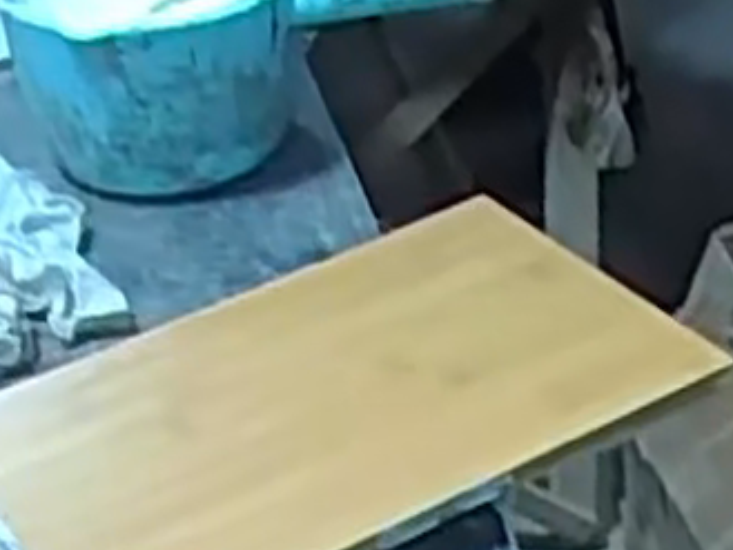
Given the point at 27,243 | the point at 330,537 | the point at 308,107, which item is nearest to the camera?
the point at 330,537

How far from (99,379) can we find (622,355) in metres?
0.222

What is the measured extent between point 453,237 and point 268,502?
193 millimetres

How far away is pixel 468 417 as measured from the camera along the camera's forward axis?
722mm

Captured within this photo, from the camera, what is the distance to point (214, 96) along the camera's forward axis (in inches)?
34.42

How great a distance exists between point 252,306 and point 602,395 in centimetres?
16.2

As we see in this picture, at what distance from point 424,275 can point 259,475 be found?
0.152 metres

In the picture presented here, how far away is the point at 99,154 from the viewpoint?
0.891 metres

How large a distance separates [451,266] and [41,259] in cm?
19.8

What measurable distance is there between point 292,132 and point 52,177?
13.1 cm

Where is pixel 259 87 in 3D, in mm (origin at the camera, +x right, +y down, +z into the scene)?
(-55, -96, 895)

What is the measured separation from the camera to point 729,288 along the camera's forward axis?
149.9 centimetres

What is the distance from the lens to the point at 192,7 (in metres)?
0.913

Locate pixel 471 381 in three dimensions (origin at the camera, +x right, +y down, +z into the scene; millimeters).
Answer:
(44, 45, 737)

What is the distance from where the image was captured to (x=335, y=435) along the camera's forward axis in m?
0.709

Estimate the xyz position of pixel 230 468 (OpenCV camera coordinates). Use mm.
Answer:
(-55, 78, 695)

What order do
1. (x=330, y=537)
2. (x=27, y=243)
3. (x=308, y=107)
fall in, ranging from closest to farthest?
(x=330, y=537) → (x=27, y=243) → (x=308, y=107)

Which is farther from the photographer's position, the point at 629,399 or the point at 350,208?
the point at 350,208

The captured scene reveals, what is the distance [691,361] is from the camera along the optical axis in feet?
2.386

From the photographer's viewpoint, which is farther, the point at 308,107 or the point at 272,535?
the point at 308,107

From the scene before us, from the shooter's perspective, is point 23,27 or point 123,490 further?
point 23,27

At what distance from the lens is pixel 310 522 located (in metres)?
0.670

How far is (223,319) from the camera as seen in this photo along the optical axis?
30.56 inches
